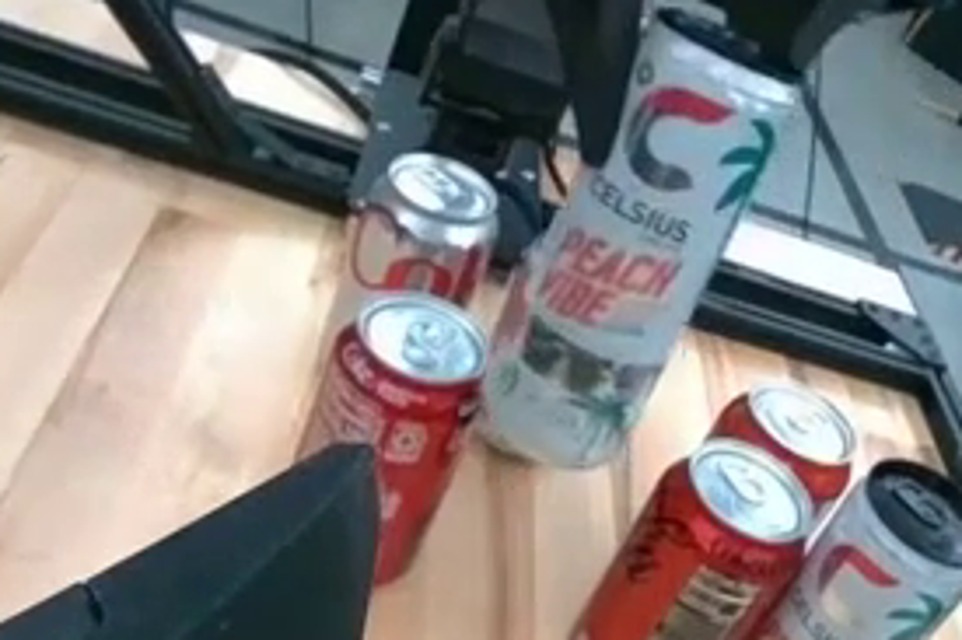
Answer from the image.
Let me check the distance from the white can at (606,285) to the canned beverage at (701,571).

0.129 m

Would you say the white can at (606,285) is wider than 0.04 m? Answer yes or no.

yes

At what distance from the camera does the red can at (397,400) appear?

0.430 m

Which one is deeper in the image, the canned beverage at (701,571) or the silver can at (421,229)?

the silver can

